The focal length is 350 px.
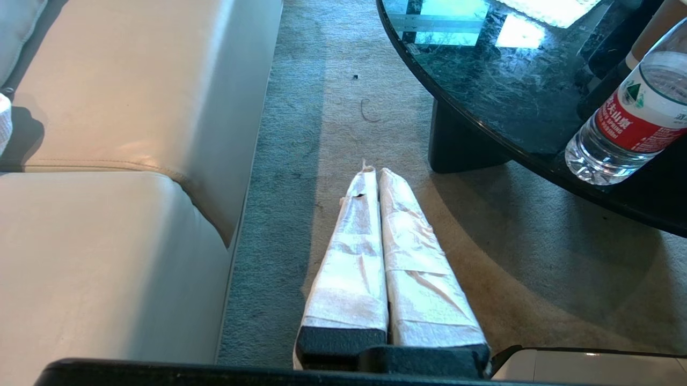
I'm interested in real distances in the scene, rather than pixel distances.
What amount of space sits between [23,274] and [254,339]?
45.2 centimetres

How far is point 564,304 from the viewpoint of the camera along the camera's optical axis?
75.2 cm

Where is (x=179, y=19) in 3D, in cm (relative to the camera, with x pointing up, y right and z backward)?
(27.4, -24.6, -52.4)

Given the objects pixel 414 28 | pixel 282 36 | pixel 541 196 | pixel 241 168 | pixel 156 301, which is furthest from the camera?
pixel 282 36

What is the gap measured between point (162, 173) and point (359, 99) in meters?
0.745

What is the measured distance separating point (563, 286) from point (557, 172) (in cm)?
51.9

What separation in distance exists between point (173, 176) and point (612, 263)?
0.925 meters

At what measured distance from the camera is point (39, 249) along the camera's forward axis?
0.345 m

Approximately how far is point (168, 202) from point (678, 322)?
0.994 metres

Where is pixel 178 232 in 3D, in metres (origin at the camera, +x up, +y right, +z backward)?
(-0.038, -0.189, -0.400)

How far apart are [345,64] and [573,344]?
0.978m

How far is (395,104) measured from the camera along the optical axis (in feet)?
3.413

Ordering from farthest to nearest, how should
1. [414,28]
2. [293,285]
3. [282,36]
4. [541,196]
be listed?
[282,36] > [541,196] > [293,285] > [414,28]

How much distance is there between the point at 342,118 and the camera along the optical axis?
1.017 m

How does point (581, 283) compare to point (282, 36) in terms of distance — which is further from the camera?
point (282, 36)

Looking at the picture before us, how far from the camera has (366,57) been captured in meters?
1.150

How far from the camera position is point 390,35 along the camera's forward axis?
0.514m

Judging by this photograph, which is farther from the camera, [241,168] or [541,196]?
[541,196]

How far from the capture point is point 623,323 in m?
0.732

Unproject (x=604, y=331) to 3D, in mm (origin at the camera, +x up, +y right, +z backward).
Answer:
(-277, 555, -727)

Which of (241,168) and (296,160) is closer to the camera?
(241,168)

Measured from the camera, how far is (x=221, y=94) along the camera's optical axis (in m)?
0.524

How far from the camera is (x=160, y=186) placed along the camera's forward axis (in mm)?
399
